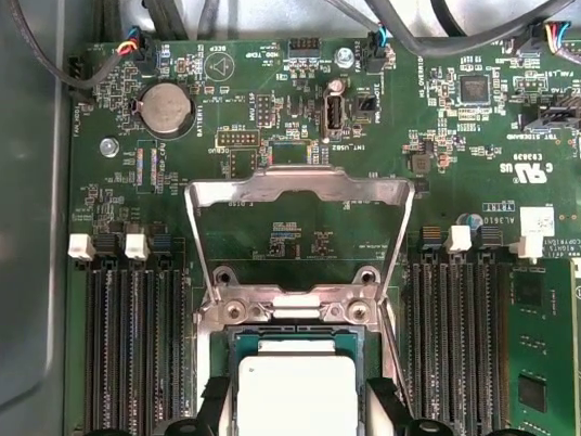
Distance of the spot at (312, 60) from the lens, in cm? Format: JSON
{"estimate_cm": 18}
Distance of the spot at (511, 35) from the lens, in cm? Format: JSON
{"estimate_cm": 17}
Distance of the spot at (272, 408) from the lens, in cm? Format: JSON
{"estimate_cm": 15}
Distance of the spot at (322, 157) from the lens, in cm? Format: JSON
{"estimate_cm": 17}
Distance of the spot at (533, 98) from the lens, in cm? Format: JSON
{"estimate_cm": 17}
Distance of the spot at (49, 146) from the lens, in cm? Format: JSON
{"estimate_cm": 16}
